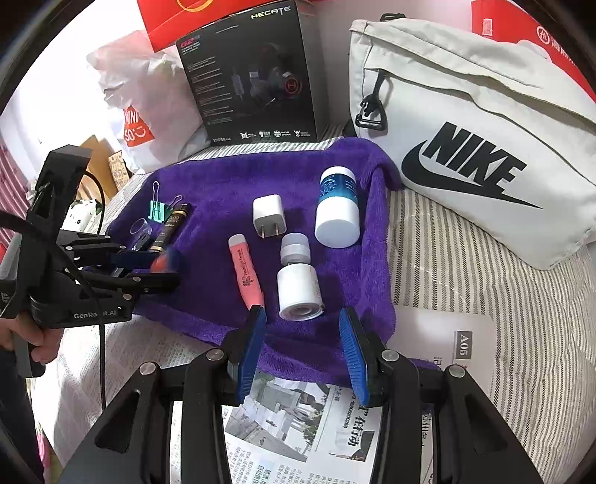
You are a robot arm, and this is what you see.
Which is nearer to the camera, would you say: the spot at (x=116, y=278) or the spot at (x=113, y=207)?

the spot at (x=116, y=278)

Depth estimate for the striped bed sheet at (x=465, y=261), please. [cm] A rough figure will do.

17 cm

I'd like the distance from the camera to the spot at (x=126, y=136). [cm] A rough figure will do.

29 cm

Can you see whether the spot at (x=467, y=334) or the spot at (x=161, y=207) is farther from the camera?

the spot at (x=161, y=207)

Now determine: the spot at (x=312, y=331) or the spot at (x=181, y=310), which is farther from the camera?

the spot at (x=181, y=310)

